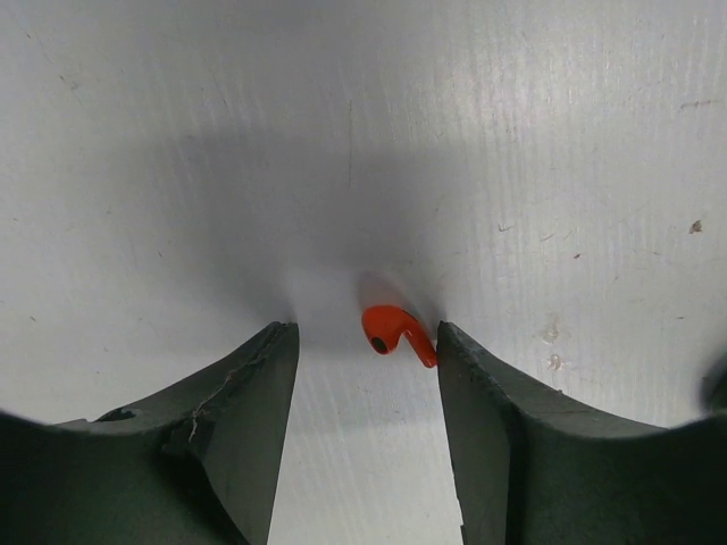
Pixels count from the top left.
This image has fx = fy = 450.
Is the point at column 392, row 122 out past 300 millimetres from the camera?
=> No.
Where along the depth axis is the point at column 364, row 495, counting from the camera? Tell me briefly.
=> Around 187 millimetres.
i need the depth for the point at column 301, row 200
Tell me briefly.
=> About 133 millimetres from the camera.
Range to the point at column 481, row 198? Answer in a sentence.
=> Its depth is about 132 millimetres.
